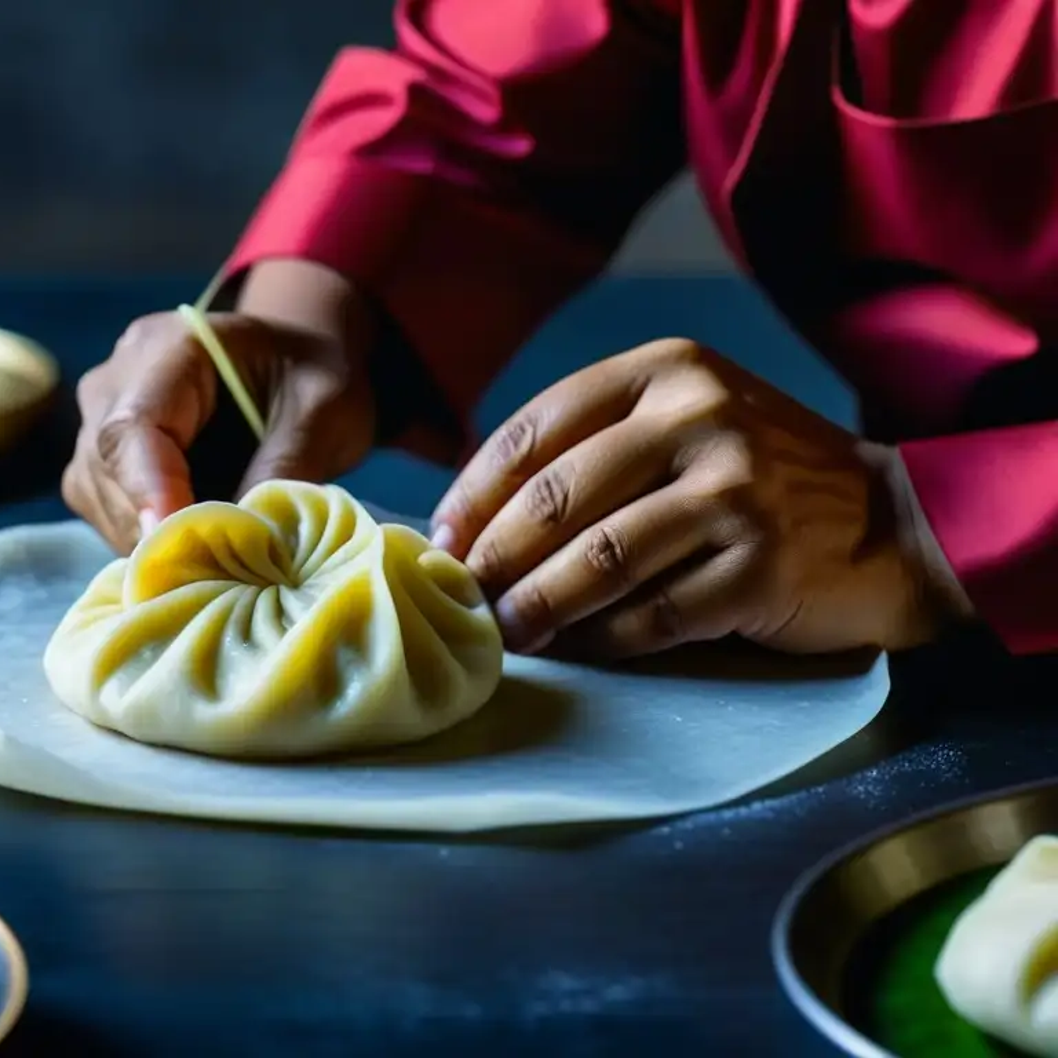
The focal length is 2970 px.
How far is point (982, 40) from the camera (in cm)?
70.5
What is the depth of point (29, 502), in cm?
80.1
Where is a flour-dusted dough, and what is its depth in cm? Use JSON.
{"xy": [488, 769], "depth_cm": 60.9}
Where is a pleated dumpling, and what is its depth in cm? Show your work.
Position in the image: (277, 634)
Endpoints: (53, 638), (496, 630)
Size in the image = sqrt((496 - 53)^2 + (638 - 630)^2) = 443 px
Real size: about 9.6 cm
Distance = focal length * real size / size in the image = 2970 * 9.6 / 443 = 64.4 cm
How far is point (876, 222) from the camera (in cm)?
73.0
